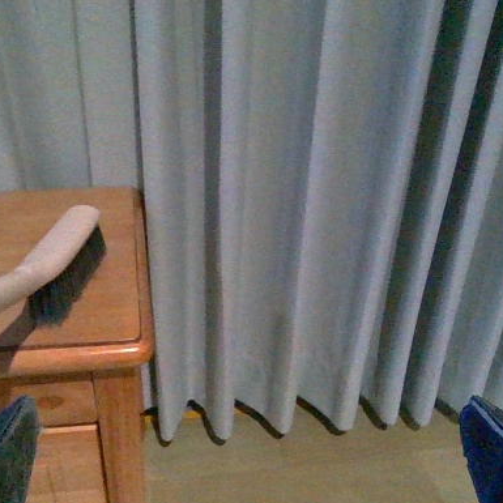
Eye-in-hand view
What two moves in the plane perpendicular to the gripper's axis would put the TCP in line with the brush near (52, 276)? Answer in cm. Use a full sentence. The sideways and vertical offset from the gripper's axis to the brush near (52, 276) is 13.4 centimetres to the left and 13.1 centimetres down.
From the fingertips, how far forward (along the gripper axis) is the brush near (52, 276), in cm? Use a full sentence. In the pointing direction, the distance still to close between the jaws and the brush near (52, 276) is 30.8 centimetres.
